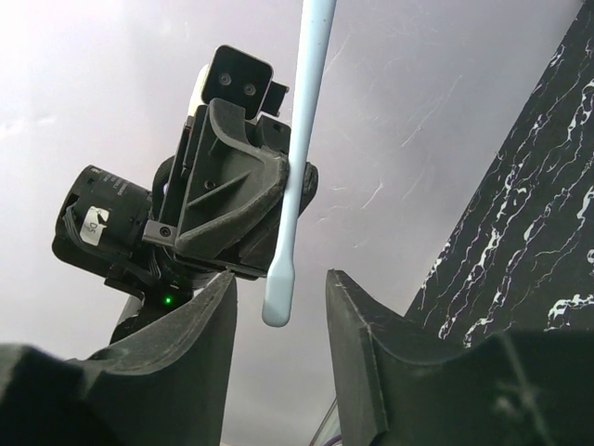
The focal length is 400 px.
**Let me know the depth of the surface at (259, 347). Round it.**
74 centimeters

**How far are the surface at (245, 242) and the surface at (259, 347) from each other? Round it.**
59 centimeters

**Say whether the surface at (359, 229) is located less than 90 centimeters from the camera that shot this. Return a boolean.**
true

